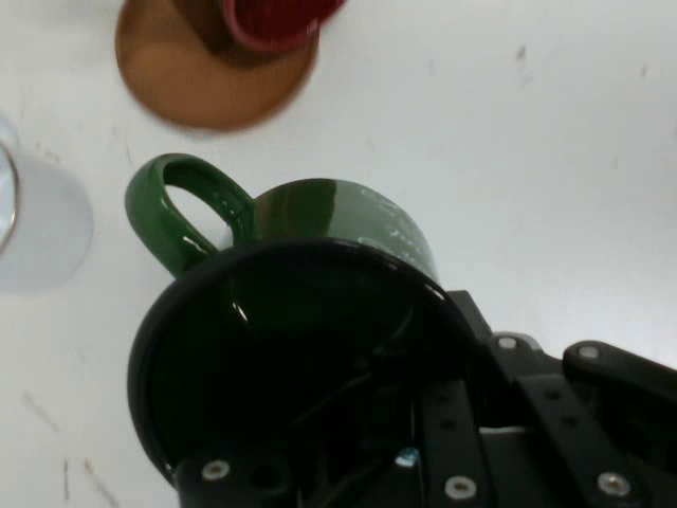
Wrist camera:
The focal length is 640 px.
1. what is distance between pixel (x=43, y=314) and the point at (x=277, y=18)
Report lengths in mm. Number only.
260
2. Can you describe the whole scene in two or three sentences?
A dark robotic gripper reaches in from the bottom of the view over a green mug on a scuffed white surface. Above the mug, a red object sits on a round brown disc, and part of a clear, rounded object shows at the left edge.
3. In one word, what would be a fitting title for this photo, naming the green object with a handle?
Mug
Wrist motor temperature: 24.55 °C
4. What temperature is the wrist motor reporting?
24.55 °C
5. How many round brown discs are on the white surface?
There is one round brown disc.
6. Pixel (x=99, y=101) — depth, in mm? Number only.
469
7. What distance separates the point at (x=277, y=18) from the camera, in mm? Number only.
412
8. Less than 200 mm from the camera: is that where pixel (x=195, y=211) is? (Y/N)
N
